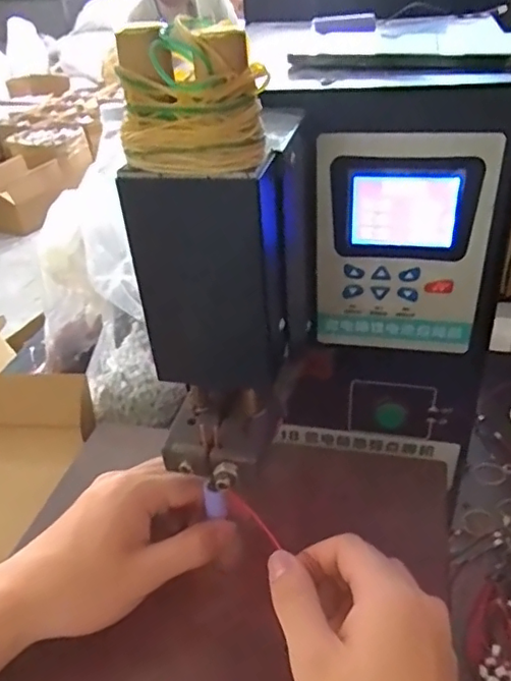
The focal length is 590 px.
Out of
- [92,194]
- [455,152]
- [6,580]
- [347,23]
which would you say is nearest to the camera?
[6,580]

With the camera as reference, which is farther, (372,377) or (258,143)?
(372,377)

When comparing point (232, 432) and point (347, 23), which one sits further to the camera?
point (347, 23)

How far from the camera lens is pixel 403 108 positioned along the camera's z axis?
0.34m

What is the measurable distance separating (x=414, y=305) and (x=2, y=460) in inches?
14.85

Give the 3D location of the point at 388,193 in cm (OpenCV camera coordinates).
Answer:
(8.3, -9.2, 36.9)

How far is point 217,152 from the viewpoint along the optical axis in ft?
0.83

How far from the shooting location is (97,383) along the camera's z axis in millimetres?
533

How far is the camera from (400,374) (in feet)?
1.44

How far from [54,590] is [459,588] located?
1.092 feet

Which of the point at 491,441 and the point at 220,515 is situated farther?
the point at 491,441

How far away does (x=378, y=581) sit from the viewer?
0.26m

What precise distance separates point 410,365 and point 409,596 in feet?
0.68

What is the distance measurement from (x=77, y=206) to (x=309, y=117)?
1.007ft

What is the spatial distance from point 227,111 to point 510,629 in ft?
1.37

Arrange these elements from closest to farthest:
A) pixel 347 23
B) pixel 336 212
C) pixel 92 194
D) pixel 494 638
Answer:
1. pixel 336 212
2. pixel 494 638
3. pixel 347 23
4. pixel 92 194

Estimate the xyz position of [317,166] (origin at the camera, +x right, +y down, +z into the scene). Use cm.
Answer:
(3.8, -10.7, 36.2)

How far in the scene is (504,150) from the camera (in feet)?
1.10

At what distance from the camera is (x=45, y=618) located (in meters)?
0.30

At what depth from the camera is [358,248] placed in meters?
0.39

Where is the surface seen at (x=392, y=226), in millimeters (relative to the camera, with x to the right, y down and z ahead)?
(89, -74, 381)

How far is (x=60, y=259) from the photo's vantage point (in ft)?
2.00

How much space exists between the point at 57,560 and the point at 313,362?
0.724ft
